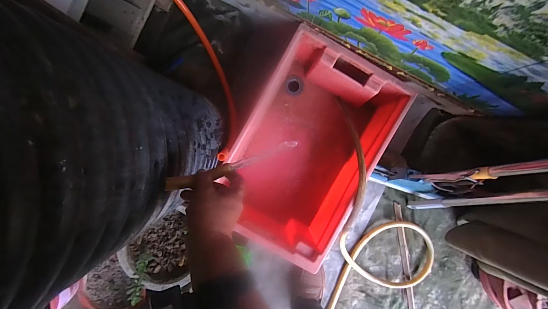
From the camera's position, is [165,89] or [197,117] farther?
[197,117]

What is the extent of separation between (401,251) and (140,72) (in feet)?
3.162

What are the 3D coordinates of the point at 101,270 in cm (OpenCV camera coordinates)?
(-56.5, 38.1, 85.5)

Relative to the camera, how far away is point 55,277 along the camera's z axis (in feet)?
0.706

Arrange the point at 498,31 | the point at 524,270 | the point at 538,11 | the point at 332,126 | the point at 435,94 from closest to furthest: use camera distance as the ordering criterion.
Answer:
the point at 538,11
the point at 498,31
the point at 524,270
the point at 435,94
the point at 332,126

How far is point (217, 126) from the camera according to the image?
2.288 ft

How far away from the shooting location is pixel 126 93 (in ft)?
0.982

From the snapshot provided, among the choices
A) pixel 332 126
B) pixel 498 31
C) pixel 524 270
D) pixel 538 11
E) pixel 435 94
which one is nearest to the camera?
pixel 538 11

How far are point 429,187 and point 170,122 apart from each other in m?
0.739

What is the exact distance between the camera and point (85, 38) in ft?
0.932

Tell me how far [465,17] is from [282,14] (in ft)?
1.449

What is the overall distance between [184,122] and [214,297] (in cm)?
29.3

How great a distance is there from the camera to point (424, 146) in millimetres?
926

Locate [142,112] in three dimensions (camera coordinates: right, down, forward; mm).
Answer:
(-161, -51, 318)

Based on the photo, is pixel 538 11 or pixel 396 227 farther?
pixel 396 227

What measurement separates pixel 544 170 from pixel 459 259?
61.1 cm

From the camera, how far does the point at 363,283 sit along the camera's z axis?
3.051 ft

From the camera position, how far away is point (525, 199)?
55.4 cm

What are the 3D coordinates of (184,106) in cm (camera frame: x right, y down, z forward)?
(-16.8, -8.9, 48.9)

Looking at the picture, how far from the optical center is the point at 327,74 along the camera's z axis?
782 millimetres

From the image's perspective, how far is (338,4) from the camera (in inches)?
22.38

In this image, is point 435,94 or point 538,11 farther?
point 435,94

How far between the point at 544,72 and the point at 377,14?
0.312 m
